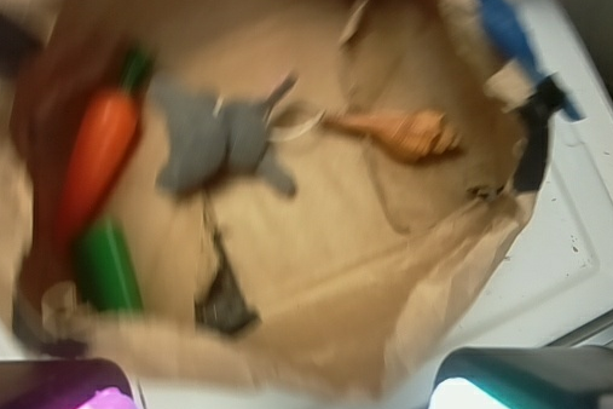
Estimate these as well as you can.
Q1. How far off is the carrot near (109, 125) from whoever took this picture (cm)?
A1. It's roughly 23.2 centimeters from the lens.

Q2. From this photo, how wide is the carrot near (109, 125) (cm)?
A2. My estimate is 2.9 centimeters.

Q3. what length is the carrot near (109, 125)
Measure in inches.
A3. Around 4.8 inches long.

